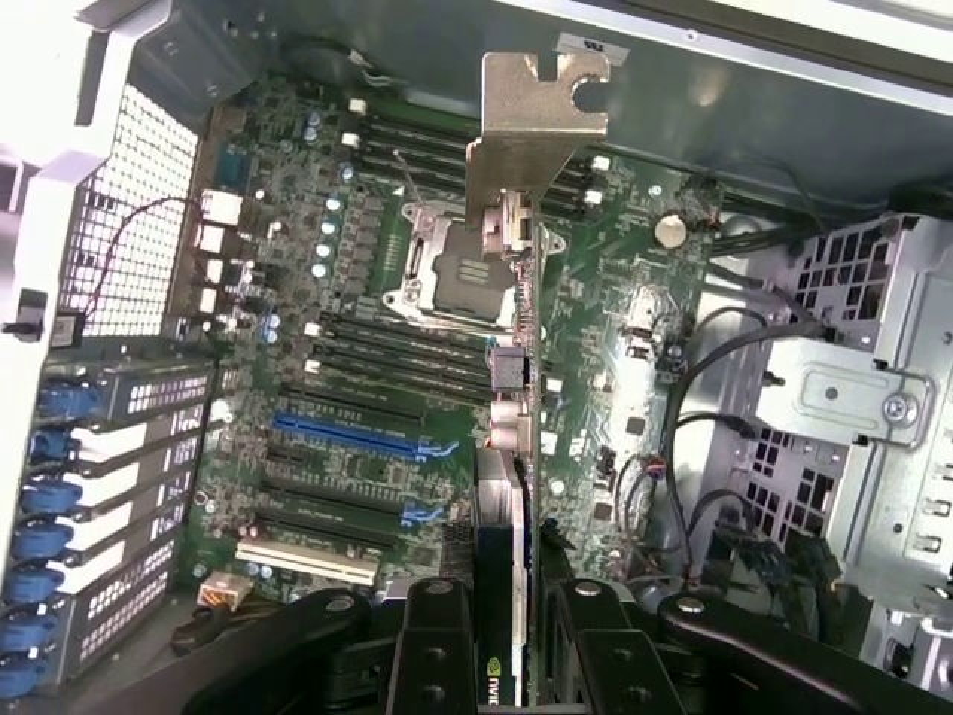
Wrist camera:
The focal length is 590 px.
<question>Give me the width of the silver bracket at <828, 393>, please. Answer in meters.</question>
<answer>0.048</answer>
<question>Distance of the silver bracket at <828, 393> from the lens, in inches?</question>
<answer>11.5</answer>
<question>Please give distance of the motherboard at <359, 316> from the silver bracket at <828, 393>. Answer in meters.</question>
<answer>0.261</answer>
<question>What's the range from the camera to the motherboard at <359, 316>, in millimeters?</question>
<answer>361</answer>
